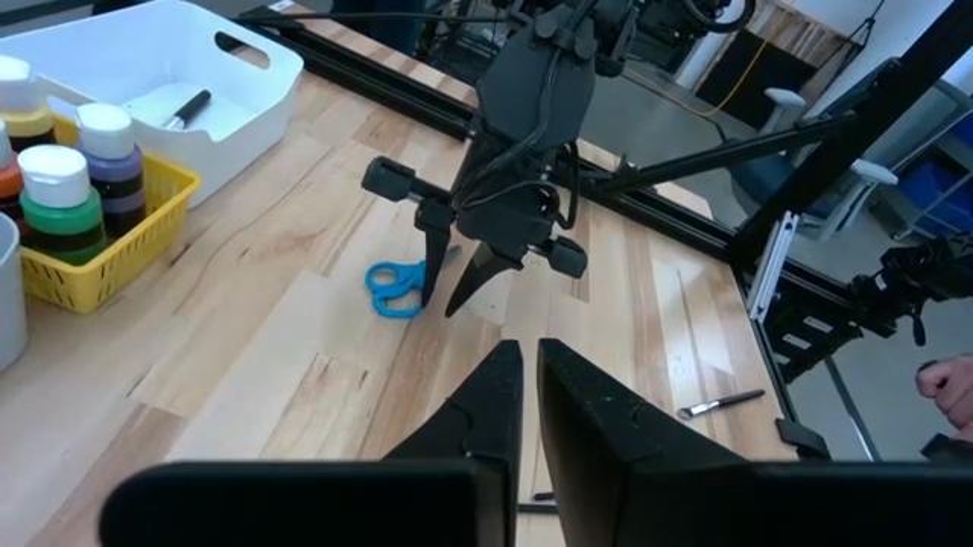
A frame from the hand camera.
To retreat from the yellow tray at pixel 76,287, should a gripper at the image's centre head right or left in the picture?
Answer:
Right.
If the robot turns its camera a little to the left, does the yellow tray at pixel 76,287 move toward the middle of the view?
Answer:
Yes.
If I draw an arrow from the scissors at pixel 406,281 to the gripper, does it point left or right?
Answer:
Right.
